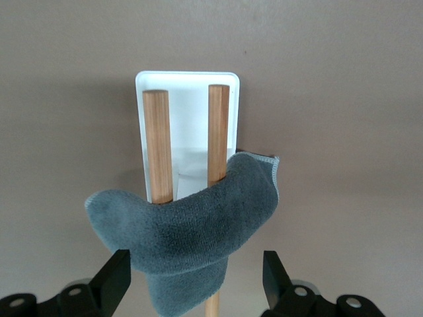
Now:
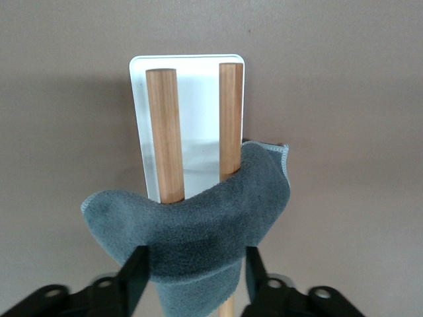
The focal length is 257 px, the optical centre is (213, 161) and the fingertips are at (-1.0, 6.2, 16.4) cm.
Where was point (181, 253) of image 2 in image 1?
[167, 248]
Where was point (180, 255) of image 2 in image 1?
[166, 250]
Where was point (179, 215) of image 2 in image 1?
[166, 214]
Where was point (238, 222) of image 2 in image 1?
[221, 225]
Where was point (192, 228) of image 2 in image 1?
[177, 226]
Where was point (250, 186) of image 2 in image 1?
[234, 193]
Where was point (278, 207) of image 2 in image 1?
[263, 213]
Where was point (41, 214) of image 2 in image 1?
[49, 208]
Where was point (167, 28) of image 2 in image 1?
[171, 47]
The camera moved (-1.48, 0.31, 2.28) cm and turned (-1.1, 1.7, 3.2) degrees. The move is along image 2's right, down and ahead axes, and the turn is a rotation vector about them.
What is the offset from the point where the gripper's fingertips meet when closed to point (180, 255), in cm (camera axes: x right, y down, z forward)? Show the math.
Same point in image 1: (166, 250)
Lens distortion: small
Corrected for the turn = (166, 250) rotated by (1.1, -1.7, -3.2) degrees = (163, 248)
Disparity in x = 163 - 180 = -17 px
Pixels from centre = 163 - 213 = -50 px
Depth = (focal length · move right - pixels from centre · move ahead) / disparity = (257 · (-1.48) - (-50) · 2.28) / (-17) = (-380.36 - (-114)) / (-17) = -266.36 / (-17) = 15.7 cm
Right of the camera = (x - centre x) · depth / focal length = (180 - 213) · 15.7 / 257 = -2.0 cm
Down from the camera = (y - centre y) · depth / focal length = (255 - 161) · 15.7 / 257 = 5.7 cm
From the fingertips = (right, down, depth) - fingertips = (-2.0, 5.7, 15.7) - (-1.0, 6.2, 16.4) = (-1.0, -0.5, -0.7) cm
Between the fingers? yes
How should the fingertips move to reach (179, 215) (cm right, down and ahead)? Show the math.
Same point in image 1: (166, 214)
Lens distortion: small
Corrected for the turn = (166, 214) rotated by (1.1, -1.7, -3.2) degrees = (161, 212)
Disparity in x = 161 - 179 = -18 px
Pixels from centre = 161 - 213 = -52 px
Depth = (focal length · move right - pixels from centre · move ahead) / disparity = (257 · (-1.48) - (-52) · 2.28) / (-18) = (-380.36 - (-118.56)) / (-18) = -261.8 / (-18) = 14.5 cm
Right of the camera = (x - centre x) · depth / focal length = (179 - 213) · 14.5 / 257 = -1.9 cm
Down from the camera = (y - centre y) · depth / focal length = (215 - 161) · 14.5 / 257 = 3.0 cm
From the fingertips = (right, down, depth) - fingertips = (-1.9, 3.0, 14.5) - (-1.0, 6.2, 16.4) = (-0.9, -3.2, -1.9) cm
Between the fingers? no
